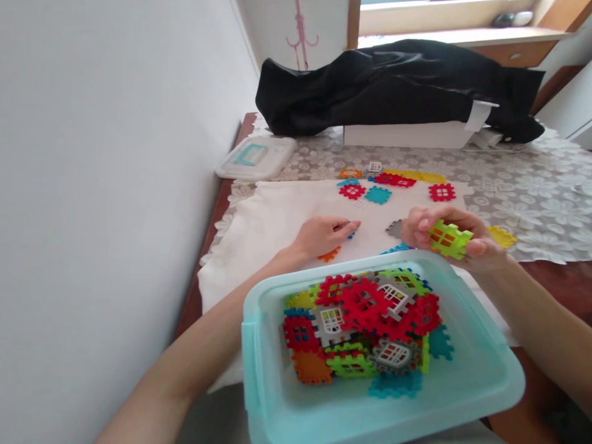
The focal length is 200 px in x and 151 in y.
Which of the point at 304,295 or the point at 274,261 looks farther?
the point at 274,261

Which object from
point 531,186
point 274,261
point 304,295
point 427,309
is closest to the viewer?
point 427,309

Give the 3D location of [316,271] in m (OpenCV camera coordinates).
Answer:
(0.024, 0.076, 0.227)

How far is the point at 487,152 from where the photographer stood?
0.465 meters

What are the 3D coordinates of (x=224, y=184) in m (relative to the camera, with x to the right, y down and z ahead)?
(-0.187, -0.135, 0.561)

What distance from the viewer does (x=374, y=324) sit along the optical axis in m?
0.212

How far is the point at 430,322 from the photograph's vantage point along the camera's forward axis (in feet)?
0.705

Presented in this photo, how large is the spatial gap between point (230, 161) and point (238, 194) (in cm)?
17.0

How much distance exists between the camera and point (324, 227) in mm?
332

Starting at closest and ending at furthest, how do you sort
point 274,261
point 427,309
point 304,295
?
point 427,309 < point 304,295 < point 274,261

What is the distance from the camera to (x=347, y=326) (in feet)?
0.735

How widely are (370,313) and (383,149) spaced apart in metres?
0.565

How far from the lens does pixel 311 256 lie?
32.6 cm

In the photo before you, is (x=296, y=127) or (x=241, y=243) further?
(x=296, y=127)

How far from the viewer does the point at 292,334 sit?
27.6 cm

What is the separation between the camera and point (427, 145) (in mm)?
514

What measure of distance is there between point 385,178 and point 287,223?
0.274 metres

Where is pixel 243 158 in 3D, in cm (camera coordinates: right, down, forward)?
(-14.8, -24.4, 59.4)

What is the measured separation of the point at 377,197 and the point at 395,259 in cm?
25.8

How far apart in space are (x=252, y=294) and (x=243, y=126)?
2.580 ft

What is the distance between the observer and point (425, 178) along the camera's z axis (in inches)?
17.07

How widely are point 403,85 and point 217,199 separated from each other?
54.0cm
